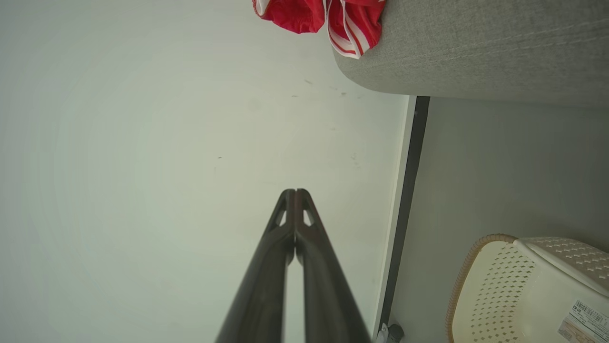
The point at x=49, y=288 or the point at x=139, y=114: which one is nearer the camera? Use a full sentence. Between the point at x=49, y=288 and the point at x=139, y=114, the one closer to the camera is the point at x=139, y=114.
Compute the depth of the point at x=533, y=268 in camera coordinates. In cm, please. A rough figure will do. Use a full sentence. The photo places the point at x=533, y=268 at a depth of 39 cm.
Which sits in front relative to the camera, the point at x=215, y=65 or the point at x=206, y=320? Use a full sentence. Between the point at x=215, y=65 and the point at x=206, y=320, the one closer to the camera is the point at x=215, y=65.
